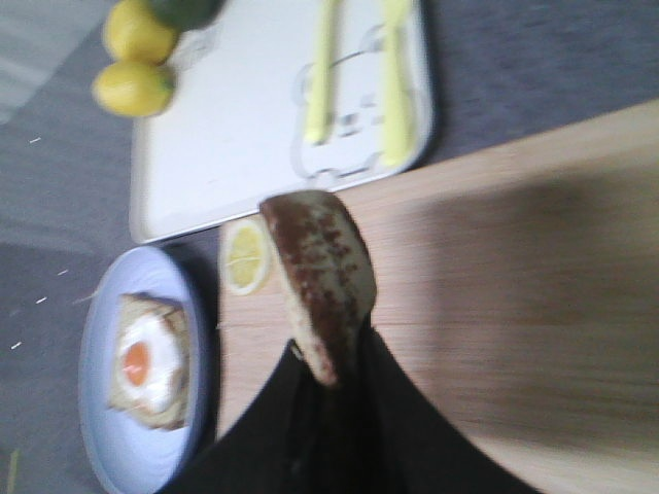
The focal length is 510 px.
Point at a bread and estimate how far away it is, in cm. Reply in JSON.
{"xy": [134, 306], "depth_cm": 47.5}
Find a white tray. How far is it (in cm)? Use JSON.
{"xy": [228, 148], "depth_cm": 45.1}
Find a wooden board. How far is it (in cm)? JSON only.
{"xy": [516, 249], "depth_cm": 23.4}
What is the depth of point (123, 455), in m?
0.471
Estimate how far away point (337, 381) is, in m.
0.097
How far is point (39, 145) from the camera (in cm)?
86.4
